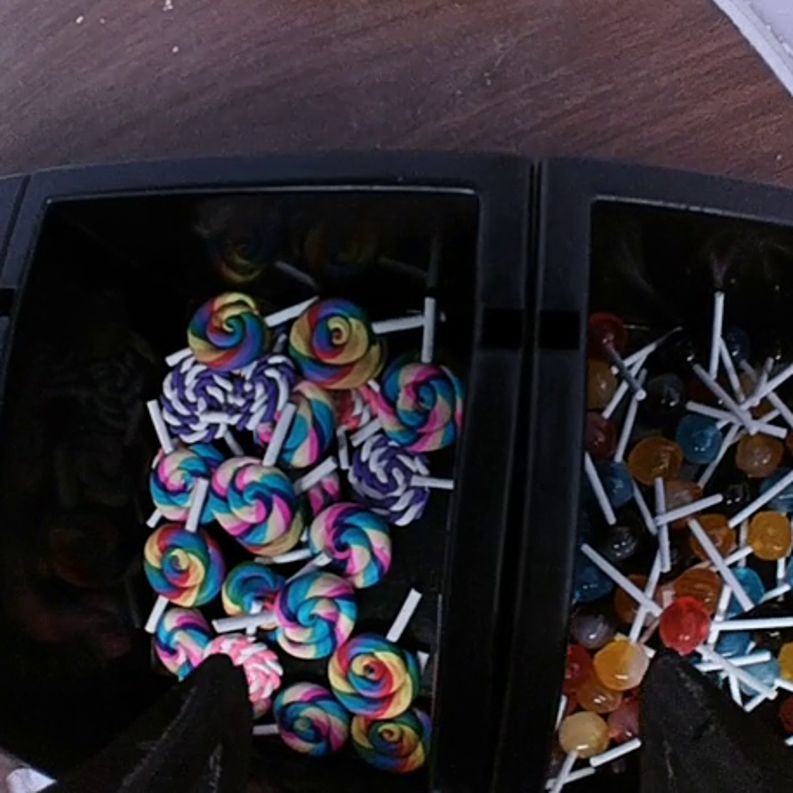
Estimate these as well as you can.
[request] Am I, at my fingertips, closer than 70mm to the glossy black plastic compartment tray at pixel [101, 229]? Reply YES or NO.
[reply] NO.
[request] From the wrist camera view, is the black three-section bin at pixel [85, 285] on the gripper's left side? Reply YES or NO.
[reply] YES.
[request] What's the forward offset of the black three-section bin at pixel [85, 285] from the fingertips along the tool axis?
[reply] 69mm.
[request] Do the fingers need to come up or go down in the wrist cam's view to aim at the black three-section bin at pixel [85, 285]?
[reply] Up.
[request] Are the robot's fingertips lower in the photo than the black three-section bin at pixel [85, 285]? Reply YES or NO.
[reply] YES.
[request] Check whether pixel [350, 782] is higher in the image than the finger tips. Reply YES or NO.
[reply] NO.
